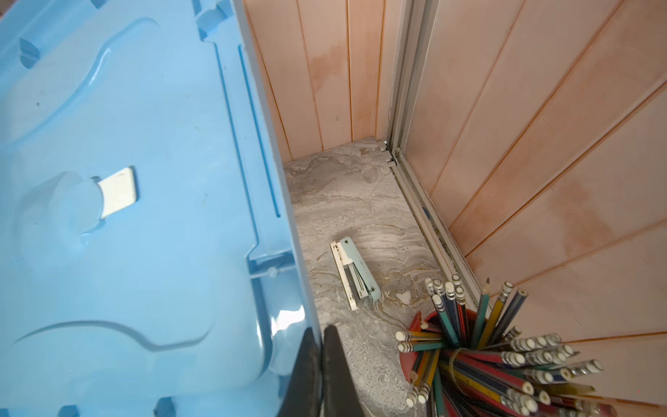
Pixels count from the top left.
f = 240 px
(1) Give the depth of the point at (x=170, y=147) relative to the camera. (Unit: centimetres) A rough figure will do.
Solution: 11
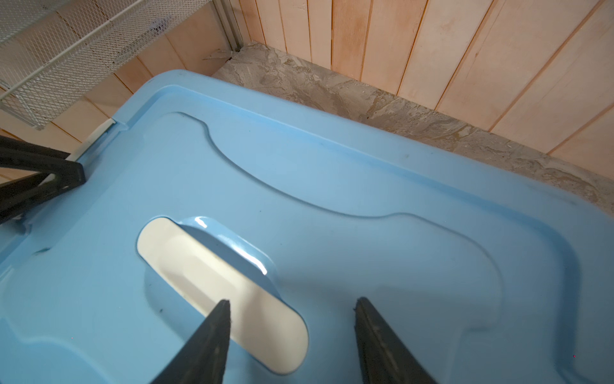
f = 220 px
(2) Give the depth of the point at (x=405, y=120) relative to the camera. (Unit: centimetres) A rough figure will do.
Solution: 35
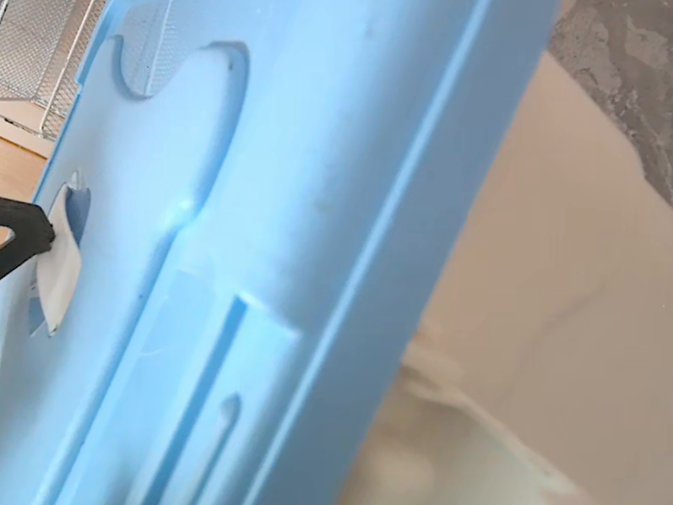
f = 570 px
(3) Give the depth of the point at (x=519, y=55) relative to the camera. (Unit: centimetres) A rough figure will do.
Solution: 7
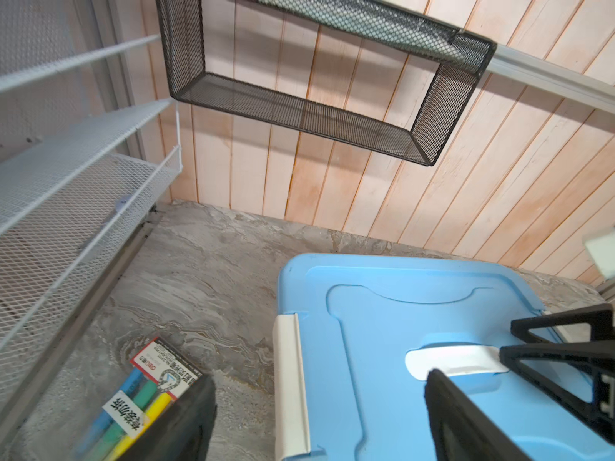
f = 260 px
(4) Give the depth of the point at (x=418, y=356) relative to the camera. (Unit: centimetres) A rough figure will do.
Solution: 23
